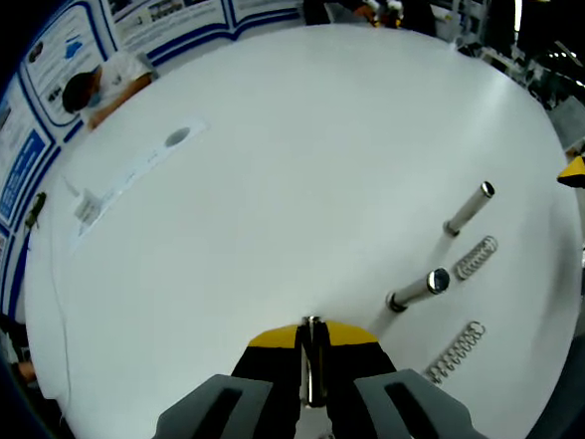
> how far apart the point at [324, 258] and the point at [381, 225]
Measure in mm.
51 millimeters
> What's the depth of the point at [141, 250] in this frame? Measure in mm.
167 millimeters
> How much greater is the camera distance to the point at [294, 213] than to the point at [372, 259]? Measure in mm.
26 millimeters
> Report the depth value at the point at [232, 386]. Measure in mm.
50 millimeters
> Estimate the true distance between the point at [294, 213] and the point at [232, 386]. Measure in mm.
131 millimeters
